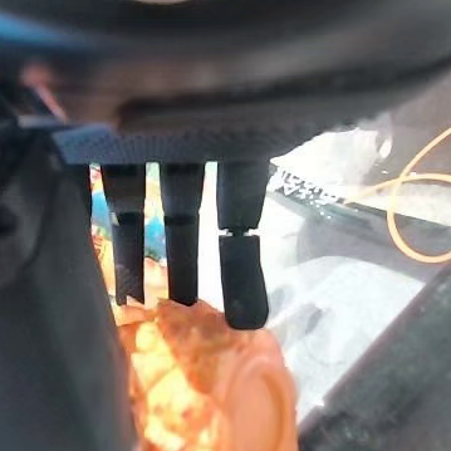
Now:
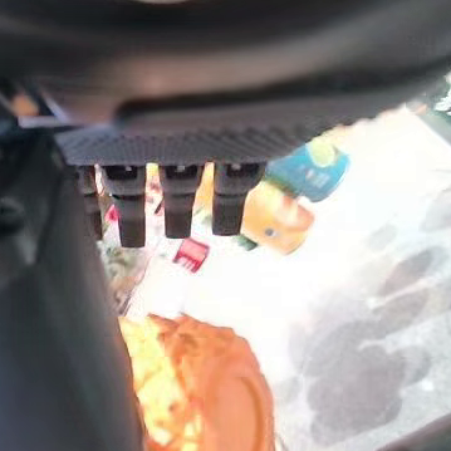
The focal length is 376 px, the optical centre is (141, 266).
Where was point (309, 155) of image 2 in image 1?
hidden
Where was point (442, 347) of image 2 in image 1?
[307, 368]
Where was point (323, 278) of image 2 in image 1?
hidden
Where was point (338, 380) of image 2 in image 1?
hidden
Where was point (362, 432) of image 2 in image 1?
out of view
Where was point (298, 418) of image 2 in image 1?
out of view
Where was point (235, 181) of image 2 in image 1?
on the gripper
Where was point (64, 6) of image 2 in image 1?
on the gripper
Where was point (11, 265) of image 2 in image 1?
on the gripper
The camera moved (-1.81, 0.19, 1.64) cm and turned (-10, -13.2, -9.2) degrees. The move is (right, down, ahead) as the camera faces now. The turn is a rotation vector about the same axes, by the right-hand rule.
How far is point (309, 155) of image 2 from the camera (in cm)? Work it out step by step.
In image 1: hidden, so can't triangulate
Estimated depth ~ 42.2 cm
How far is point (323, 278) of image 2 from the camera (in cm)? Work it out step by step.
In image 1: hidden, so can't triangulate
Estimated depth ~ 38.7 cm
